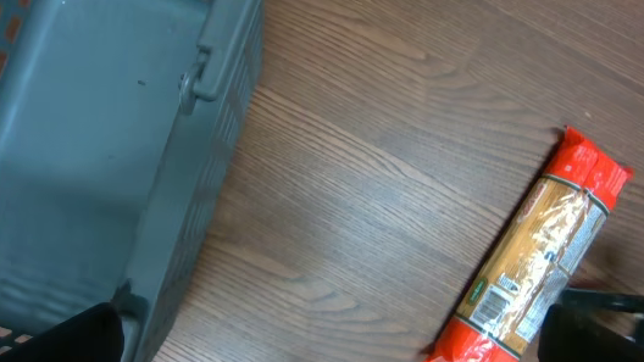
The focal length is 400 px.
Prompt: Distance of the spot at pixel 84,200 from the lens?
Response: 0.407 m

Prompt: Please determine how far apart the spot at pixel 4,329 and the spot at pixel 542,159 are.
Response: 0.589 m

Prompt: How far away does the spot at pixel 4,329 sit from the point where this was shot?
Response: 0.381 m

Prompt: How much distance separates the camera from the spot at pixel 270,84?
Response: 0.438 m

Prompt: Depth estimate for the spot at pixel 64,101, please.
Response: 0.412 m

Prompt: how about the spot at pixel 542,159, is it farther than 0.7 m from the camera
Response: Nope

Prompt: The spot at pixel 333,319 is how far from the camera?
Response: 0.426 m

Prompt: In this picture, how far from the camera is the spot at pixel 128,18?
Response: 0.420 m

